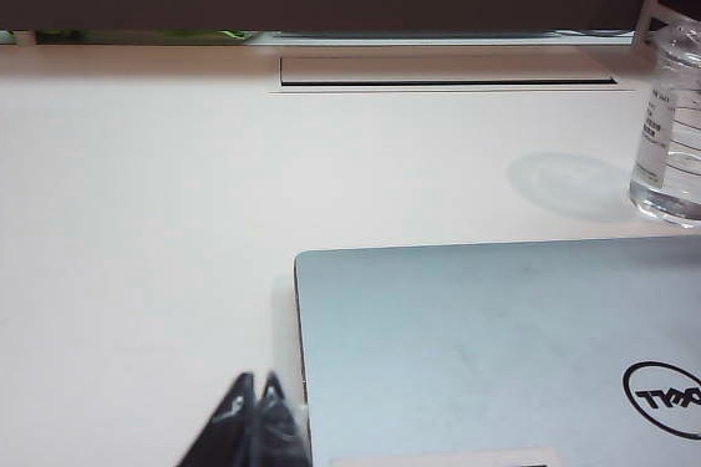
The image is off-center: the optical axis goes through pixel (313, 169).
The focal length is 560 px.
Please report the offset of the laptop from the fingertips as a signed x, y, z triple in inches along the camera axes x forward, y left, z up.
(6.9, -3.9, -1.8)
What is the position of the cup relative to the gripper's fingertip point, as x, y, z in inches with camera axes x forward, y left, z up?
(10.8, -9.5, 2.6)
